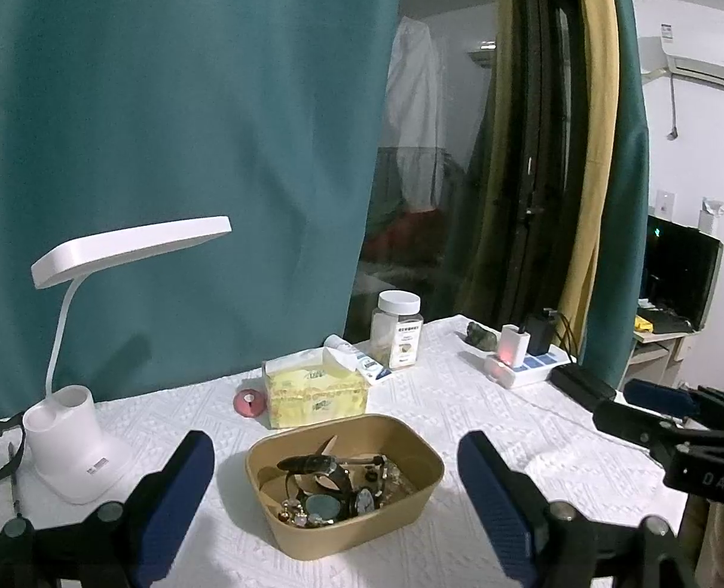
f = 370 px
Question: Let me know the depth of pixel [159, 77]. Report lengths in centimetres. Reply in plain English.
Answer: The distance between the lens and pixel [159, 77] is 29.3 cm.

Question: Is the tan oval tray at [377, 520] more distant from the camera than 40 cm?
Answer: nope

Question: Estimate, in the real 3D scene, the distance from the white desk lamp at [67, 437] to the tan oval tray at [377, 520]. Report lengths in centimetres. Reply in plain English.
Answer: The segment joining the white desk lamp at [67, 437] and the tan oval tray at [377, 520] has a length of 30.6 cm.

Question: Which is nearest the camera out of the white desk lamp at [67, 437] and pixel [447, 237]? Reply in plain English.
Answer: Between the white desk lamp at [67, 437] and pixel [447, 237], the lens is nearest to the white desk lamp at [67, 437].

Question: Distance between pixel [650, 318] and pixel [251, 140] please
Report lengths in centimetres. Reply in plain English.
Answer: The segment joining pixel [650, 318] and pixel [251, 140] has a length of 145.1 cm.

